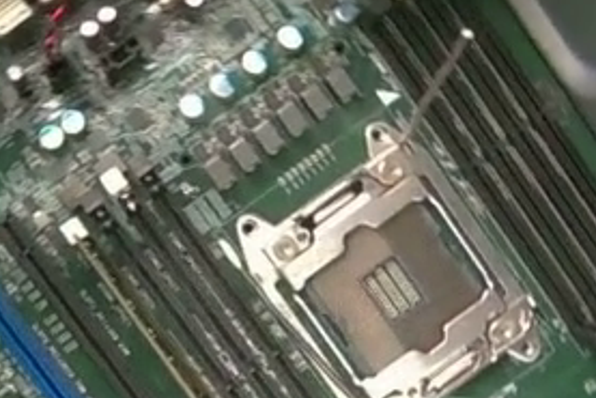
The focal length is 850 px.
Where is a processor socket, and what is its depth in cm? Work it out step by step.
Position in the image: (384, 272)
Endpoints: (325, 193), (462, 383)
Span in the image = √((462 - 325)² + (383 - 193)²) = 234 px
Physical span ≈ 8.4 cm
Depth = focal length · physical span / span in the image = 850 · 8.4 / 234 = 30.5 cm
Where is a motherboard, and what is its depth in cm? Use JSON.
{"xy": [263, 261], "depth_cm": 30.0}
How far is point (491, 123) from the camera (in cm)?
30.1
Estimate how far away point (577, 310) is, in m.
0.30
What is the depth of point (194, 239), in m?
0.29
